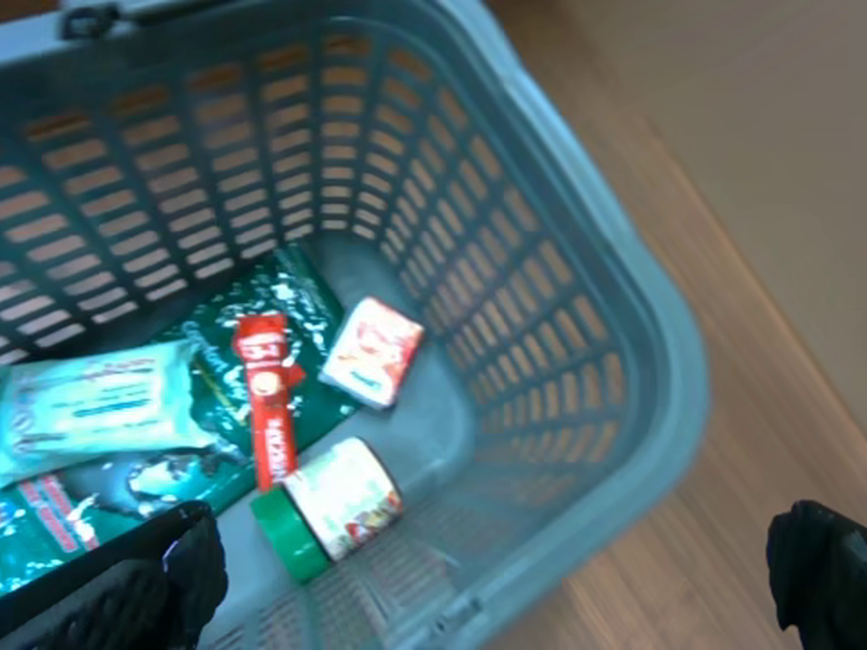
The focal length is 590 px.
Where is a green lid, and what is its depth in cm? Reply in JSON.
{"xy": [277, 515], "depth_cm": 38.2}
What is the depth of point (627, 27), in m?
0.650
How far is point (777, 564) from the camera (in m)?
0.098
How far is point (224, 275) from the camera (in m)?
0.448
